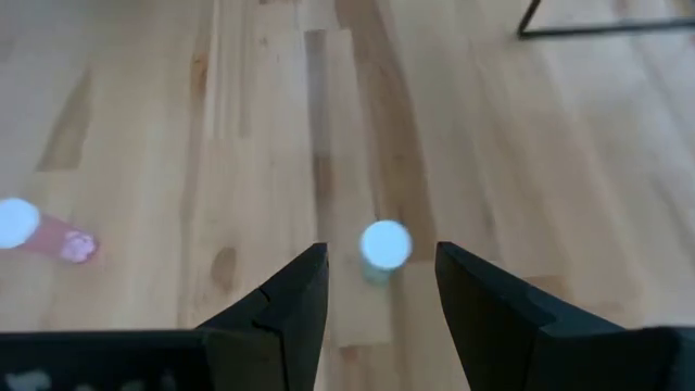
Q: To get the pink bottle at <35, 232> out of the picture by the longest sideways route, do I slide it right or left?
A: right
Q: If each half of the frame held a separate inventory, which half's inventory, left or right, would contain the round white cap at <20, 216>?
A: left
